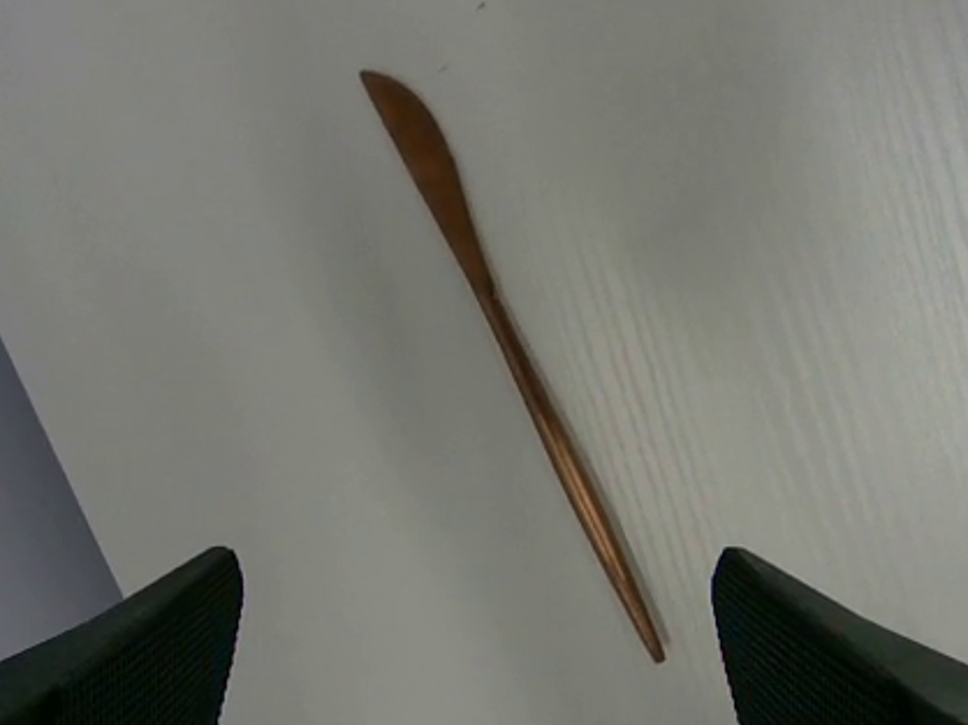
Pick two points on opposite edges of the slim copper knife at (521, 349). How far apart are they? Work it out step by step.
Actual size ≈ 19.9 cm
Endpoints: (385, 74), (659, 628)
Size in the image = sqrt((659 - 385)^2 + (628 - 74)^2) = 618 px
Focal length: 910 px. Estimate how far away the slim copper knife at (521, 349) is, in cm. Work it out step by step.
Distance from the camera = focal length * actual size / size in the image = 910 * 19.9 / 618 = 29.3 cm
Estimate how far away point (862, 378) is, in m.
0.261
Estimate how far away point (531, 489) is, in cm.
30.8
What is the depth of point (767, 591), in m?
0.124
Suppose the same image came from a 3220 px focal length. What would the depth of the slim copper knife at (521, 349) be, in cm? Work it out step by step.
Distance from the camera = focal length * actual size / size in the image = 3220 * 19.9 / 618 = 103.7 cm
